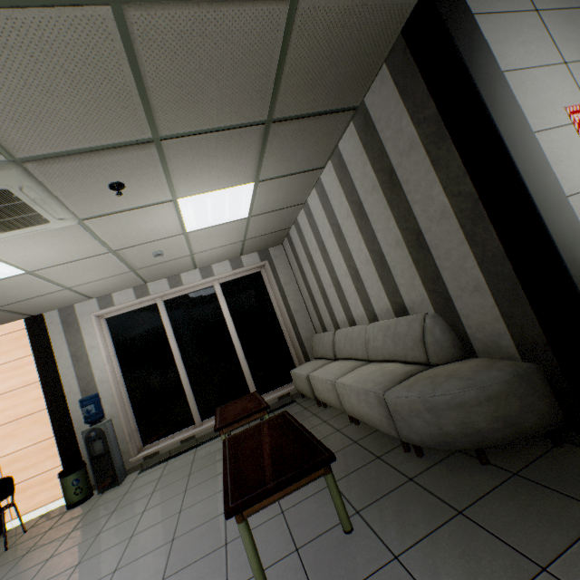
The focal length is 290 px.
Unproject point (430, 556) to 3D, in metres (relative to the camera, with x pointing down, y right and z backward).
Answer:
(1.49, 0.78, -1.62)

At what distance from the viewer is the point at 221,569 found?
2102 millimetres

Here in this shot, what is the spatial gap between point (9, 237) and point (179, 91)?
232 cm

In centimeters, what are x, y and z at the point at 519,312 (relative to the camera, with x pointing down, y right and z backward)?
(16, 167, -211)

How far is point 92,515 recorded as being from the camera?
3979 millimetres

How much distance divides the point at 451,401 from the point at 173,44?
120 inches

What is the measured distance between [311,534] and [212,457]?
2.84 metres

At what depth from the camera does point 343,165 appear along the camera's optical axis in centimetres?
355

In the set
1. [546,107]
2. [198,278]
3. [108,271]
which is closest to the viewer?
[546,107]

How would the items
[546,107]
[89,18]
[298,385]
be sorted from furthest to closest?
[298,385] > [546,107] > [89,18]

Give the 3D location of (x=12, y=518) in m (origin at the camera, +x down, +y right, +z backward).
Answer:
(3.74, -4.53, -4.73)

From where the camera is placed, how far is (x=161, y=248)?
4535 mm

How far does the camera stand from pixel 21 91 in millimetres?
1691

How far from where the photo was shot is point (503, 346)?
231 centimetres

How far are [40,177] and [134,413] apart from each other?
4.72 m

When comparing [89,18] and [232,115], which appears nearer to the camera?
[89,18]

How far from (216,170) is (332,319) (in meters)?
3.33

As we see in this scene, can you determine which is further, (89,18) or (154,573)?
(154,573)

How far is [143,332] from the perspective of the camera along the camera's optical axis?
5.91 m

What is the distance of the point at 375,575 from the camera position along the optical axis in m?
1.63

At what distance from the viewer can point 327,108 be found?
2795mm

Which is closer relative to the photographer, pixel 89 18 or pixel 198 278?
pixel 89 18

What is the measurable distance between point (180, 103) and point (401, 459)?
3.46 m
